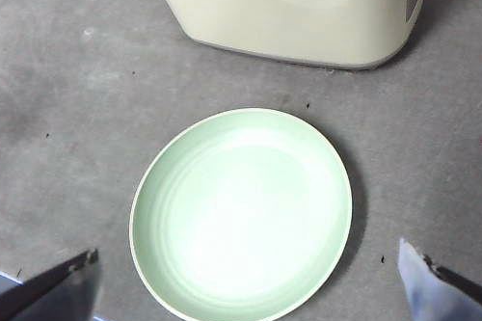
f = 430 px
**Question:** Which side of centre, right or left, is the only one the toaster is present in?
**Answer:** right

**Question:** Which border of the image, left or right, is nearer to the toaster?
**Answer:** right

